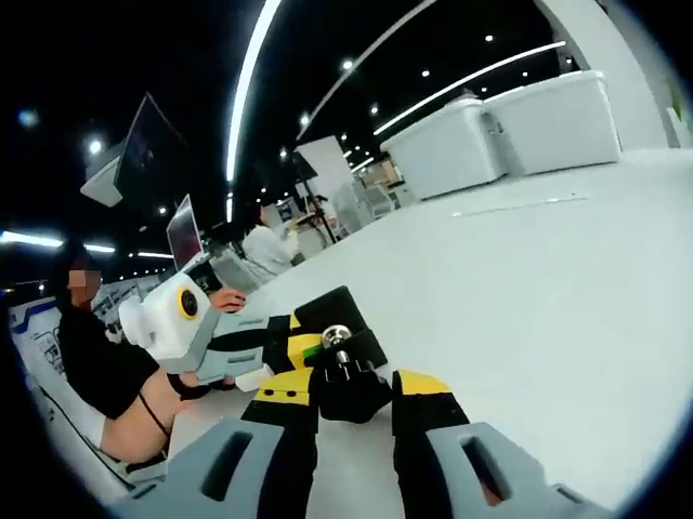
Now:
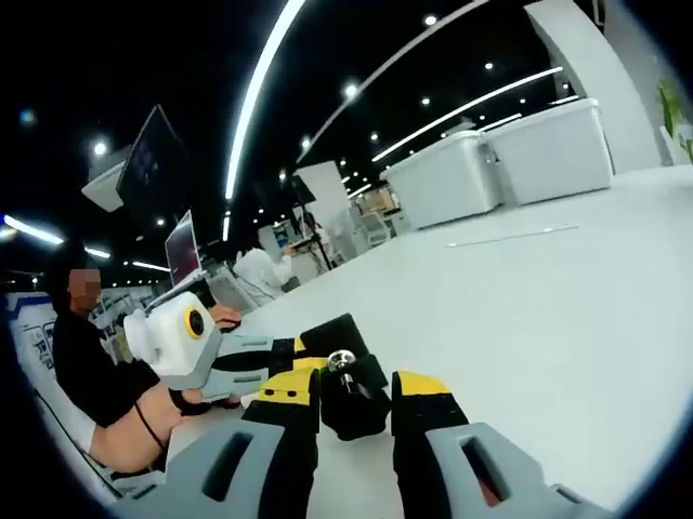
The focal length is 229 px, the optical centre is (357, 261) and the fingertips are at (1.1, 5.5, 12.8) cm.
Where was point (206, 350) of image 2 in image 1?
[200, 331]
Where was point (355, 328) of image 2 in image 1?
[351, 300]
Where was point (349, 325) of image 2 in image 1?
[344, 298]
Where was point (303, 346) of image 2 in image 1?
[298, 323]
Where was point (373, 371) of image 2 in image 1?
[371, 348]
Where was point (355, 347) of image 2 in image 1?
[351, 321]
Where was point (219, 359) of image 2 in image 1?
[214, 340]
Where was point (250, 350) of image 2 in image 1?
[246, 329]
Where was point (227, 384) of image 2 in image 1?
[222, 365]
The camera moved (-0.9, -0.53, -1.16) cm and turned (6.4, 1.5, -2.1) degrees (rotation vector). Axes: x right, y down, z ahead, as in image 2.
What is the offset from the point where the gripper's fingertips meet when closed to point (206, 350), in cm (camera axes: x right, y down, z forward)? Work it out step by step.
Same point in image 1: (200, 331)
Lens distortion: large, but it mostly cancels out here
Corrected for the turn = (200, 331) rotated by (-6.4, -1.5, 2.1) degrees = (181, 355)
Disparity in x = 181 - 206 = -25 px
Pixels from centre = 181 - 357 = -176 px
Depth = (focal length × move right - pixels from centre × move ahead) / disparity = (229 × (-0.9) - (-176) × (-1.16)) / (-25) = (-206.1 - 204.16) / (-25) = -410.26 / (-25) = 16.4 cm
Right of the camera ≈ -13.8 cm
Down from the camera ≈ 8.2 cm
From the fingertips = (right, down, depth) - fingertips = (-13.8, 8.2, 16.4) - (1.1, 5.5, 12.8) = (-14.9, 2.7, 3.6) cm
Would closing now pinch that exact spot? no
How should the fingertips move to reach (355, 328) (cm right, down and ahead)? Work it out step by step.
Same point in image 1: (351, 300)
Lens distortion: small
Corrected for the turn = (351, 300) rotated by (-6.4, -1.5, 2.1) degrees = (343, 327)
Disparity in x = 343 - 355 = -12 px
Pixels from centre = 343 - 357 = -14 px
Depth = (focal length × move right - pixels from centre × move ahead) / disparity = (229 × (-0.9) - (-14) × (-1.16)) / (-12) = (-206.1 - 16.24) / (-12) = -222.34 / (-12) = 18.5 cm
Right of the camera ≈ -0.1 cm
Down from the camera ≈ 5.6 cm
From the fingertips = (right, down, depth) - fingertips = (-0.1, 5.6, 18.5) - (1.1, 5.5, 12.8) = (-1.2, 0.1, 5.7) cm
Would closing now pinch that exact spot? no
